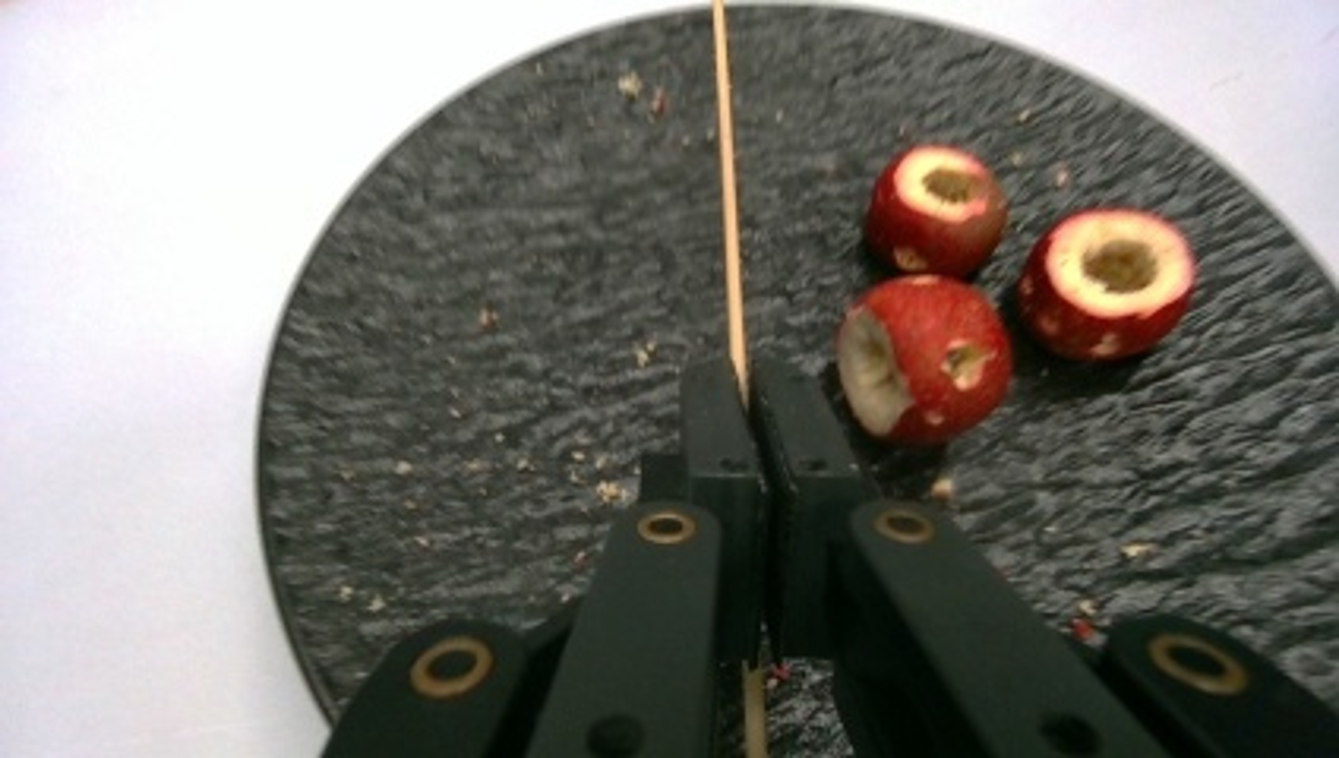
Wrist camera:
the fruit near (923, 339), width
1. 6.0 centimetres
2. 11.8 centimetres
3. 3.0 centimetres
3. 3.0 centimetres
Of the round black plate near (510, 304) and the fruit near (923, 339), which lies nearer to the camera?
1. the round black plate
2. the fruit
2. the fruit
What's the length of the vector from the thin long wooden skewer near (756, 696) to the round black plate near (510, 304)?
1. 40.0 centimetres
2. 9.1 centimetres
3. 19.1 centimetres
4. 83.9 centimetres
2. 9.1 centimetres
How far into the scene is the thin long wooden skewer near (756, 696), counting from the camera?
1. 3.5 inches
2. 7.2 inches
1. 3.5 inches
